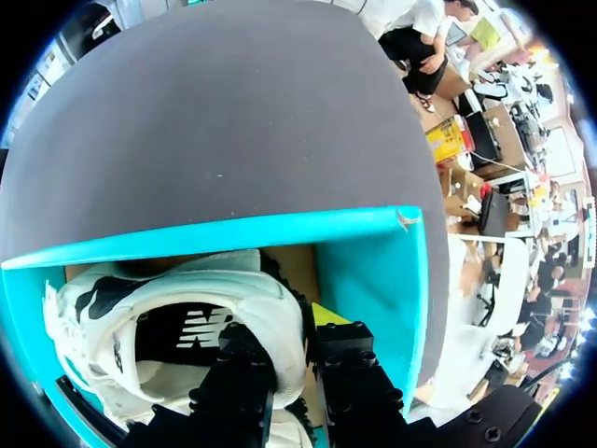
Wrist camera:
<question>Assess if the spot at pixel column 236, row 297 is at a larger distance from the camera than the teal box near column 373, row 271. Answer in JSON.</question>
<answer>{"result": false}</answer>
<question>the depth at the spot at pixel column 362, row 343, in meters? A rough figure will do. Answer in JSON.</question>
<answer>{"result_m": 0.07}</answer>
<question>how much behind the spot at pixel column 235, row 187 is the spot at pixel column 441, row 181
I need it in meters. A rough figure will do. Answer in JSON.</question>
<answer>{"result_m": 0.94}</answer>
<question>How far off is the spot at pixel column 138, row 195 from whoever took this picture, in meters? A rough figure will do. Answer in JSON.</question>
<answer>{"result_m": 0.17}</answer>
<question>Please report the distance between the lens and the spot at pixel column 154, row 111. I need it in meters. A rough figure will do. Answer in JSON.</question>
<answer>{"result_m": 0.17}</answer>
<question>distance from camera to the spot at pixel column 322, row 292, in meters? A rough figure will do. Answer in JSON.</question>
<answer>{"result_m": 0.19}</answer>
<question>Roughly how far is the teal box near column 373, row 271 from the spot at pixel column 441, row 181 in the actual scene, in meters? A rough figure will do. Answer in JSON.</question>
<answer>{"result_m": 1.50}</answer>
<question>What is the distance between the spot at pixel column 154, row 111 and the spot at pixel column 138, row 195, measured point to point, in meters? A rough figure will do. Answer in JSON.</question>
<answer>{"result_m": 0.12}</answer>
